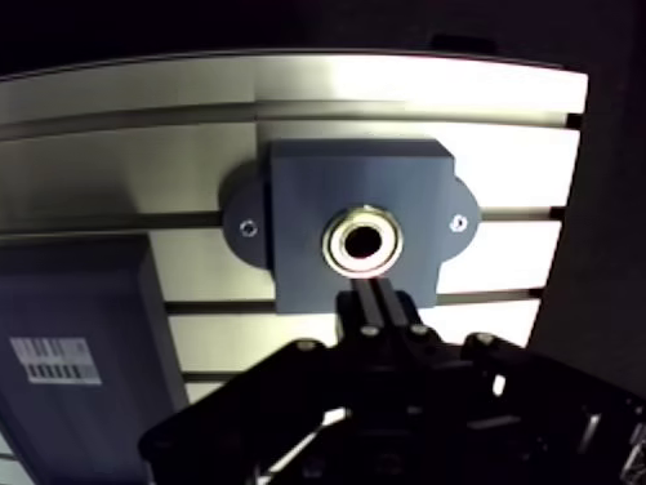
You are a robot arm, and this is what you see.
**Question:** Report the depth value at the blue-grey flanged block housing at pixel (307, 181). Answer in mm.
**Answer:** Around 192 mm

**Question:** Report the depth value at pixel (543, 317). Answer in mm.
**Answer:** Around 1554 mm

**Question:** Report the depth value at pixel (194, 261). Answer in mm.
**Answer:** Around 233 mm

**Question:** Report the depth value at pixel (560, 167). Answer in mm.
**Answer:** Around 226 mm

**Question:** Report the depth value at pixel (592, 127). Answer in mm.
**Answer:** Around 1238 mm

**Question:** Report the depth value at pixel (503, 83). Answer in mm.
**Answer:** Around 204 mm

